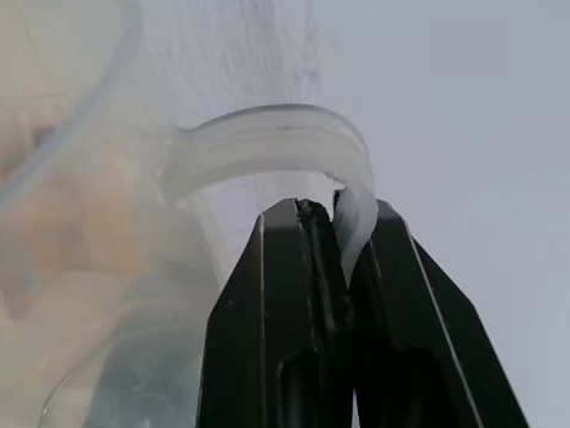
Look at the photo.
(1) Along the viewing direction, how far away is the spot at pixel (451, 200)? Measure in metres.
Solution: 0.572
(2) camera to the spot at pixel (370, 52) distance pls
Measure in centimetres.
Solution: 52.3
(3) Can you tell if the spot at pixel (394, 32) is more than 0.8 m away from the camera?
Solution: no
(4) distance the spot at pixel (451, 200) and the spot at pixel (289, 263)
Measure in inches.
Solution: 21.4
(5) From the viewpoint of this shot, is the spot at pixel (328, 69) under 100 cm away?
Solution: yes
